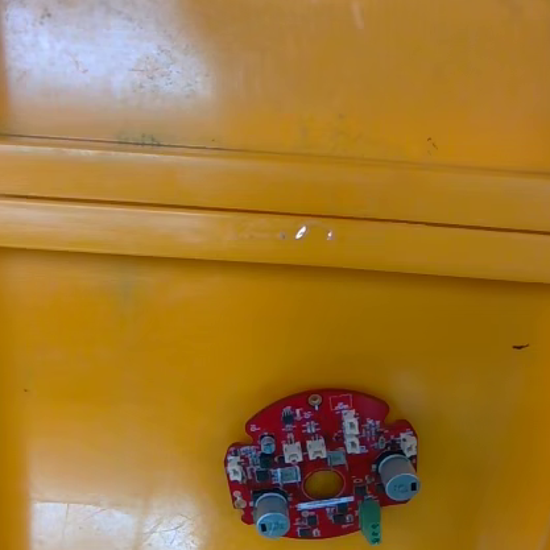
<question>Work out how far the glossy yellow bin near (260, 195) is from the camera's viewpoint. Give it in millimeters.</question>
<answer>That's 157 mm.</answer>
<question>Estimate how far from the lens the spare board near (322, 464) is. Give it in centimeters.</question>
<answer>Somewhere near 24.9 cm.</answer>
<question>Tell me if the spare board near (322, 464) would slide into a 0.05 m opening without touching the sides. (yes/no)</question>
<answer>No</answer>
